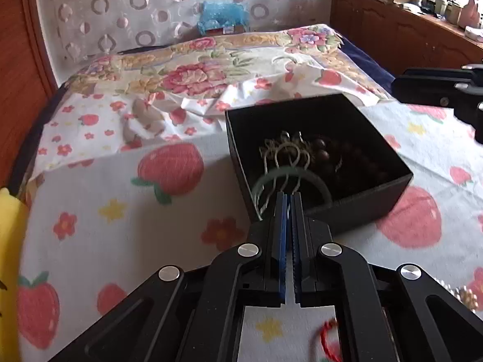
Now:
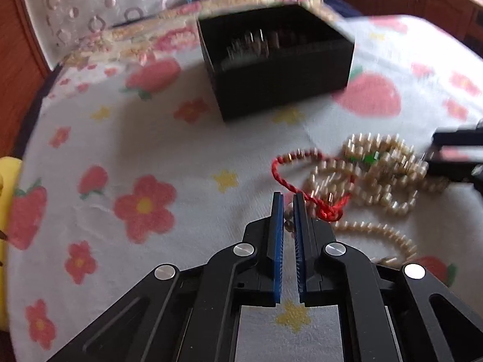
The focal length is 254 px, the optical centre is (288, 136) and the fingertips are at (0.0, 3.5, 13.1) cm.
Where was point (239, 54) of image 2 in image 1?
[275, 161]
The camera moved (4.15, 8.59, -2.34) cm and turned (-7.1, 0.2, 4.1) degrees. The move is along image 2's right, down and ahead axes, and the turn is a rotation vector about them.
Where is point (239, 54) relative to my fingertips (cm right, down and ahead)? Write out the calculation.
Match in image 1: (275, 161)
Lens distortion: small
Without the rotation = (275, 161) rotated by (7.1, -0.2, -4.1) degrees = (275, 130)
Shift in y = 130 - 54 = 76 px
Pixels from centre = 130 - 136 = -6 px
Depth = (focal length · move down - pixels from centre · move ahead) / shift = (254 · 8.59 - (-6) · (-2.34)) / 76 = (2181.86 - 14.04) / 76 = 2167.82 / 76 = 28.5 cm
Right of the camera ≈ -5.8 cm
Down from the camera ≈ -9.8 cm
Offset = (right, down, depth) - fingertips = (-5.8, -9.8, 28.5) - (0.0, 3.5, 13.1) = (-5.8, -13.3, 15.4) cm
Between the fingers? no
